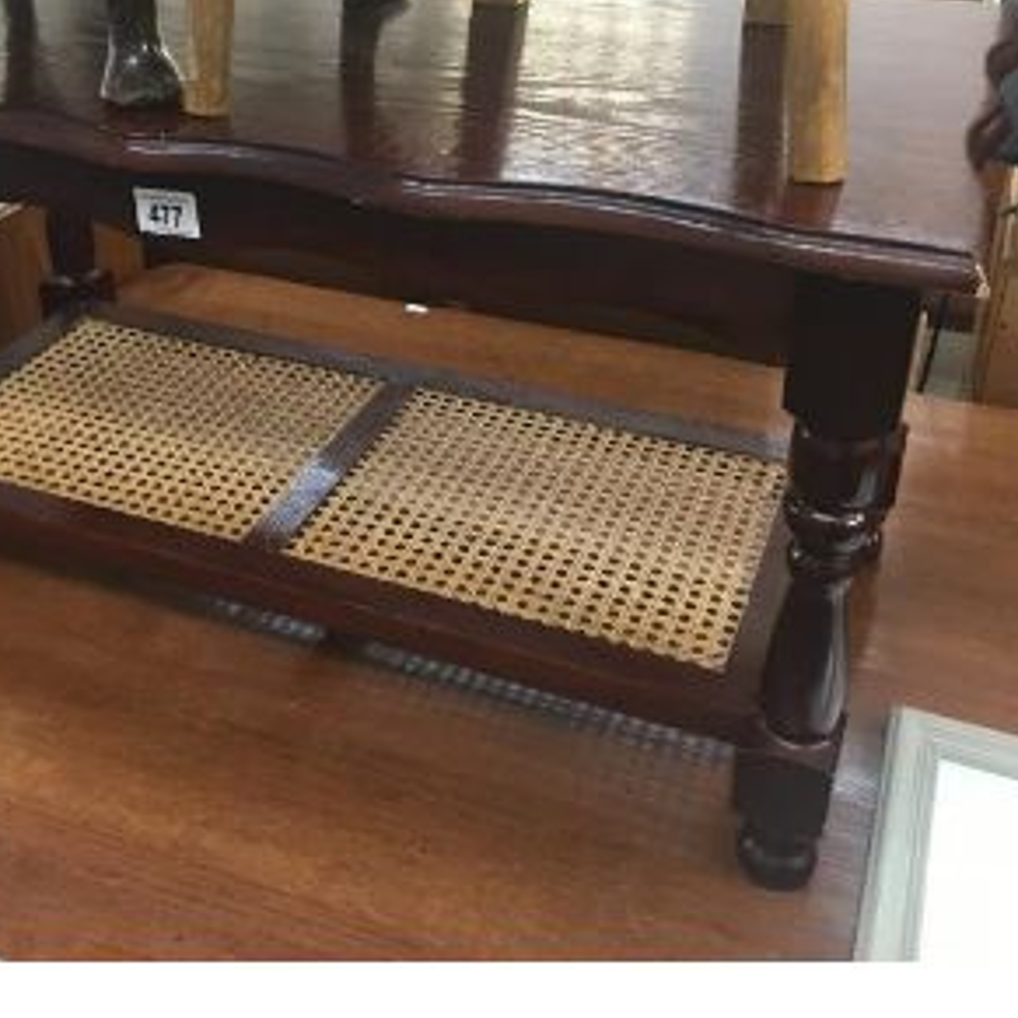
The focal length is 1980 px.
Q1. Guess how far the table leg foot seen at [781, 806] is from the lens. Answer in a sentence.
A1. The camera sees the table leg foot seen at [781, 806] at a depth of 112.8 centimetres.

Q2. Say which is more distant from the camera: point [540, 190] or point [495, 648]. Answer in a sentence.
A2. Between point [495, 648] and point [540, 190], the one that lies farther from the camera is point [495, 648].

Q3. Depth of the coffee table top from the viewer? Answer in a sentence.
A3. From the look of it, the coffee table top is 112.9 centimetres from the camera.

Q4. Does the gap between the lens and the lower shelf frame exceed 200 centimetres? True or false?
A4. false

